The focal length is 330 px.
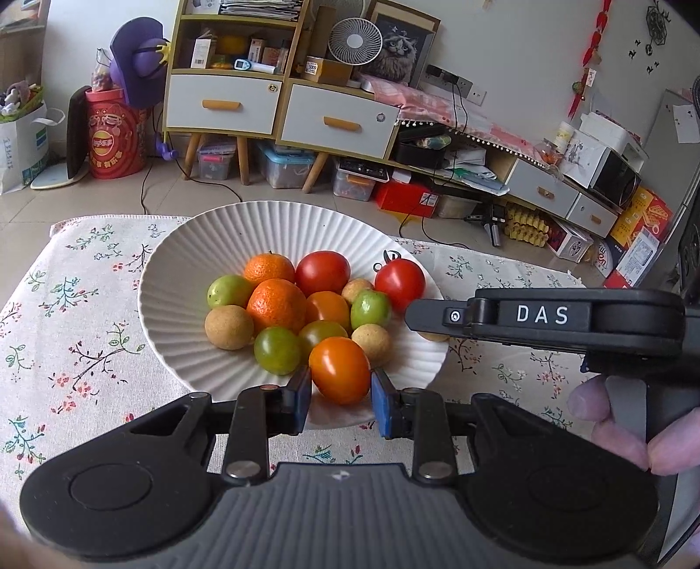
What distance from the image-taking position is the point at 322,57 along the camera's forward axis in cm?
86.9

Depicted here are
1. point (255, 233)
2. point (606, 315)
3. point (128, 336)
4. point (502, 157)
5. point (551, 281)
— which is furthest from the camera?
point (502, 157)

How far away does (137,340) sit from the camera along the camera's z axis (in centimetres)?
19.0

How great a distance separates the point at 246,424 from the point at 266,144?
1186 mm

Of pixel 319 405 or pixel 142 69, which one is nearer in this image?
pixel 319 405

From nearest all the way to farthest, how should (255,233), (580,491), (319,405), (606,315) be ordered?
(580,491) → (606,315) → (319,405) → (255,233)

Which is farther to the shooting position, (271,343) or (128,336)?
(128,336)

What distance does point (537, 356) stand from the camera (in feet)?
0.94

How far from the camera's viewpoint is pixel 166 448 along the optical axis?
0.06 meters

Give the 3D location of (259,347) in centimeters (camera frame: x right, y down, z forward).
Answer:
(-4.3, 2.6, 16.9)

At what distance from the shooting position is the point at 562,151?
1253 mm

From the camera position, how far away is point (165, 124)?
82.2cm

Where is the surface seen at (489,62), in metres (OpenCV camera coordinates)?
(0.645, -1.027, 1.021)

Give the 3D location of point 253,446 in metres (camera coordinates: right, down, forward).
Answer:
(-0.020, 0.035, 0.070)

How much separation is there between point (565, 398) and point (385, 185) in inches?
40.87

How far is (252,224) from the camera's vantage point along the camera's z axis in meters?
0.26

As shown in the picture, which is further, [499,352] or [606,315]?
[499,352]

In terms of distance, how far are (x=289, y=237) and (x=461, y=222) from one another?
1.22m

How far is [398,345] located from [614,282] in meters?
1.93

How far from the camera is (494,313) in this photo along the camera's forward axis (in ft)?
0.37

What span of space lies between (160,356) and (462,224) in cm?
135.3

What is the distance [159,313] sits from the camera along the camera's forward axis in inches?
6.59

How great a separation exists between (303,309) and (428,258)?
0.20 meters
